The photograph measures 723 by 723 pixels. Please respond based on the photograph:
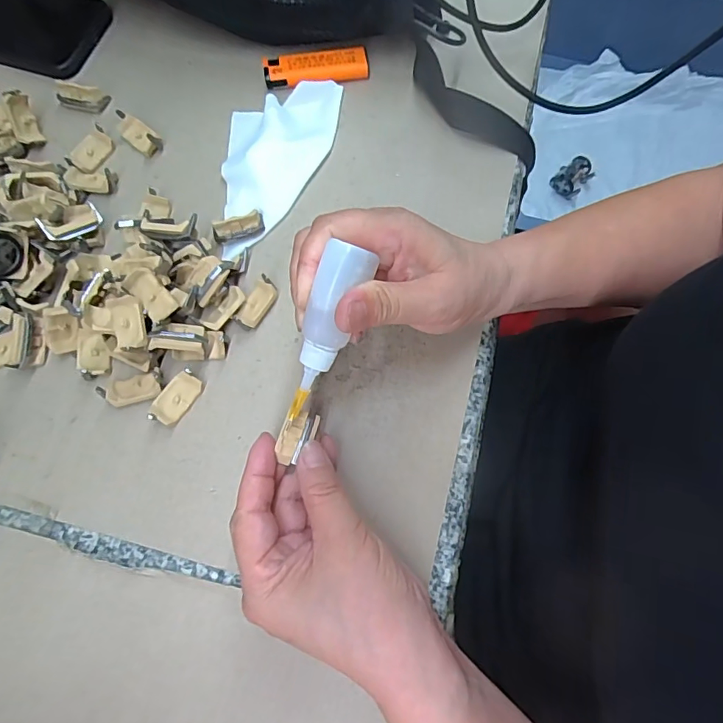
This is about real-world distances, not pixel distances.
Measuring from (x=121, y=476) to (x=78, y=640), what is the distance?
0.279 feet

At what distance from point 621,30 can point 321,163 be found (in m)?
0.597

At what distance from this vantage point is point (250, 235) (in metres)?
0.331

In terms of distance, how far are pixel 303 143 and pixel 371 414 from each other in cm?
20.2

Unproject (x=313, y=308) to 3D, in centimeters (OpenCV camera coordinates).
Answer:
(-2.2, -2.5, 22.2)

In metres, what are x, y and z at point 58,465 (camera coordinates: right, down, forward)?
(-0.178, 0.061, 0.291)

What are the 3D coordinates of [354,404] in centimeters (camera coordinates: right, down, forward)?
(-0.4, 2.7, 29.8)

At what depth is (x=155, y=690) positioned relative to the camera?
0.255m

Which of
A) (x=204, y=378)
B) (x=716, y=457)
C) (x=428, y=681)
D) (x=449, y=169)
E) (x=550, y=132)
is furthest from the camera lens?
(x=550, y=132)

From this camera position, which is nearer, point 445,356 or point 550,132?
point 445,356

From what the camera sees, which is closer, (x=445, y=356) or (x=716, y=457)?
(x=716, y=457)

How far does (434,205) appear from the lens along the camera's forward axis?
348 millimetres

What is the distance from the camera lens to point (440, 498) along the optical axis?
28.0 centimetres

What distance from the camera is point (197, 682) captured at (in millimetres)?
256

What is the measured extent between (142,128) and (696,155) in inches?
27.44

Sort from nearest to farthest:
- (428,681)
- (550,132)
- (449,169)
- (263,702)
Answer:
(428,681), (263,702), (449,169), (550,132)

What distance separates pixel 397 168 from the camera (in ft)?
1.154

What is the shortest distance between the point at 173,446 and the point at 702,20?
0.833m

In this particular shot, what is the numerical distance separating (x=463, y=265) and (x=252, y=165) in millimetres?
186

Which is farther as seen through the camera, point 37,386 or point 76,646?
point 37,386

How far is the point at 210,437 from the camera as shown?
0.295m

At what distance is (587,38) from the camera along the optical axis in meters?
0.679

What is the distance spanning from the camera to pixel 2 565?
0.275m
